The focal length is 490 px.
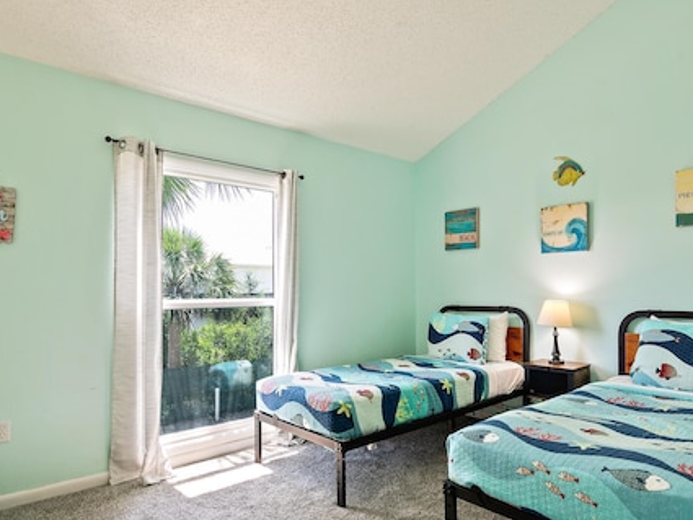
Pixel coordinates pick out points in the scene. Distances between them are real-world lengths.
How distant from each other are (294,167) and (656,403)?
293cm

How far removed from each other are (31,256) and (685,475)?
10.5 ft

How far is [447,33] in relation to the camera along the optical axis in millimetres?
3290

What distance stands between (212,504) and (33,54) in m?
2.62

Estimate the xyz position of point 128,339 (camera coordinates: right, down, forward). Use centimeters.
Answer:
(-130, 48, 298)

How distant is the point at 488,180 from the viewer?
417cm

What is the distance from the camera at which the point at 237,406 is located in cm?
360

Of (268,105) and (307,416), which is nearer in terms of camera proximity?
(307,416)

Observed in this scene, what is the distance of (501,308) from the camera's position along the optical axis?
399 cm

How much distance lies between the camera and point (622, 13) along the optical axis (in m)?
3.37

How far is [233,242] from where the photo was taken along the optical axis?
3665 millimetres

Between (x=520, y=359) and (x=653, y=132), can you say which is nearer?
(x=653, y=132)

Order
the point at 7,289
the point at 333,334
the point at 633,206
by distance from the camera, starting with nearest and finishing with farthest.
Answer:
the point at 7,289 < the point at 633,206 < the point at 333,334

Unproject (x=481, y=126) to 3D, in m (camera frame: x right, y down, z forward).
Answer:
(1.19, -1.15, 4.24)

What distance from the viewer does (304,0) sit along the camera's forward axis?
9.25 feet

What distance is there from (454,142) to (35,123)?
315 cm

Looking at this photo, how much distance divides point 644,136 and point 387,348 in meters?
2.65

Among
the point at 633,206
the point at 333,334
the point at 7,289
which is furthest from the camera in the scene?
the point at 333,334

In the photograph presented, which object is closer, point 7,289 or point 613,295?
point 7,289

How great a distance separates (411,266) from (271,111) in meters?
1.97

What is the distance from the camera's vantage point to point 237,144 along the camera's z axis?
11.9 feet

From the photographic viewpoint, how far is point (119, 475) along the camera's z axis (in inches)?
115

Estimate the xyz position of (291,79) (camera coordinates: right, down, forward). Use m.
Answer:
(-0.36, -1.20, 3.37)
